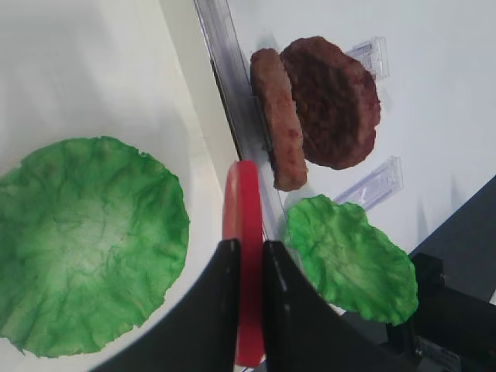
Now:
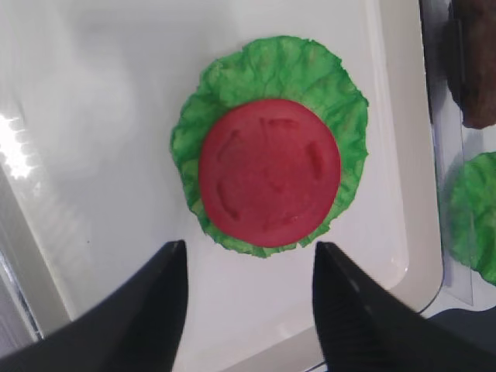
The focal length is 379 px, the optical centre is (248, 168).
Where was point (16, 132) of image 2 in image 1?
out of view
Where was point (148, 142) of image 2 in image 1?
out of view
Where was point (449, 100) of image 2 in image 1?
[265, 157]
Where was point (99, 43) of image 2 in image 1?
out of view
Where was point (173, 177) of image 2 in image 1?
out of view
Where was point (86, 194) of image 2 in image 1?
out of view
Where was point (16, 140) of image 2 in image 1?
out of view
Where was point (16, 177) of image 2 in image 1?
out of view
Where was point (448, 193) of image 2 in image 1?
[280, 235]
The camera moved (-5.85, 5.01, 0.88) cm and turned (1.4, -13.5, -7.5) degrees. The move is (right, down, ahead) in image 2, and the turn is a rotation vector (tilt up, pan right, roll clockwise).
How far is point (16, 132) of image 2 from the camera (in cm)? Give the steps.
Match in image 1: out of view, so can't triangulate
Depth ≈ 18.5 cm
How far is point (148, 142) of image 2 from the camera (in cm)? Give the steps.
Match in image 1: out of view, so can't triangulate
Depth ≈ 20.6 cm
